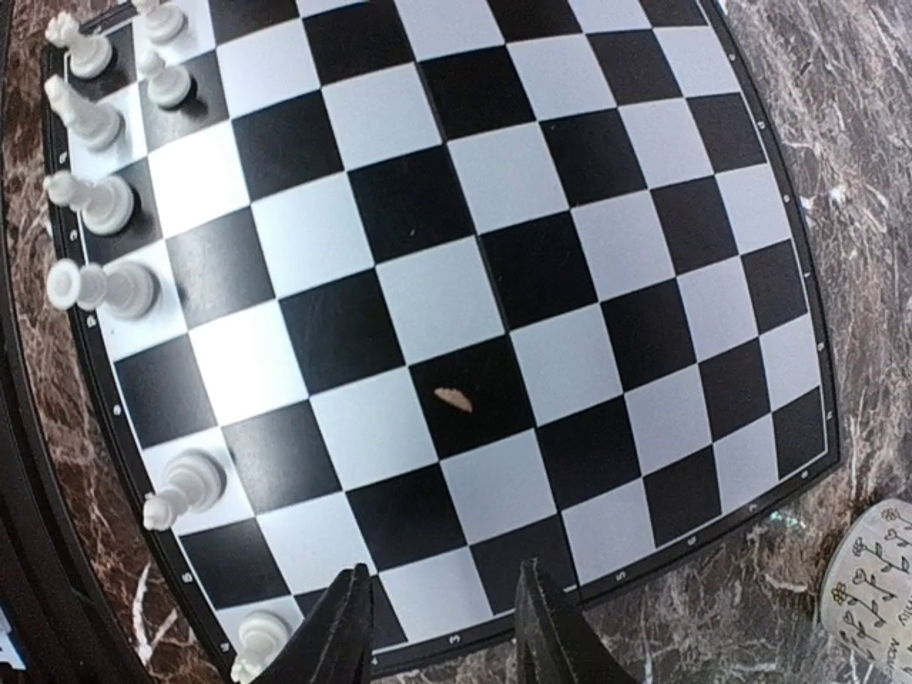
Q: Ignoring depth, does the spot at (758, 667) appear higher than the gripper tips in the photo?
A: No.
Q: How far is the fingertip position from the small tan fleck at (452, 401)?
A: 6.5cm.
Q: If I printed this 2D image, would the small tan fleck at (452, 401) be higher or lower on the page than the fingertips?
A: Higher.
